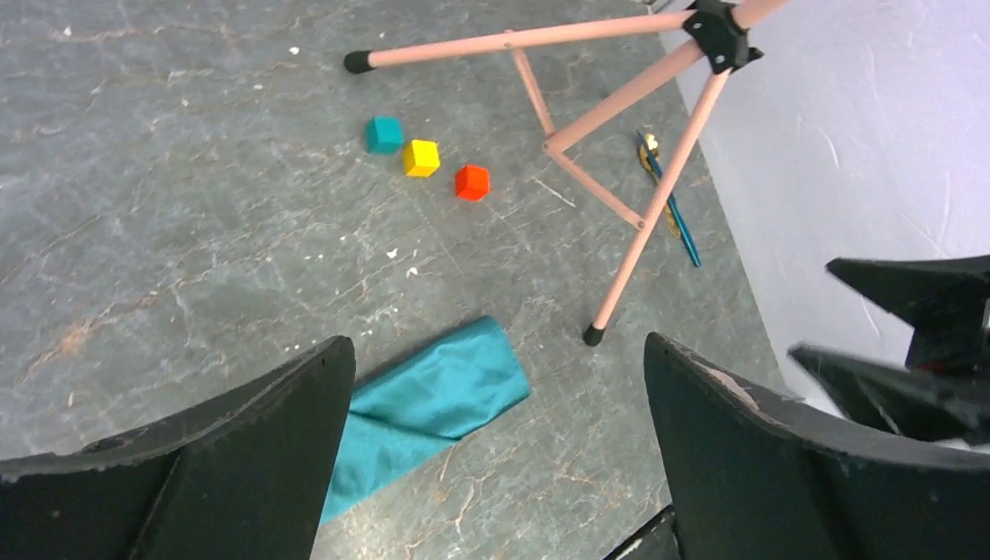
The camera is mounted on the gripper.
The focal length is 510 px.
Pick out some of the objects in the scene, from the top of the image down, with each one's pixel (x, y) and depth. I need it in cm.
1. pink tripod: [718, 29]; 38.1 cm
2. teal cube: [384, 135]; 45.4 cm
3. yellow cube: [420, 158]; 47.0 cm
4. red cube: [472, 182]; 50.1 cm
5. teal cloth: [453, 387]; 44.0 cm

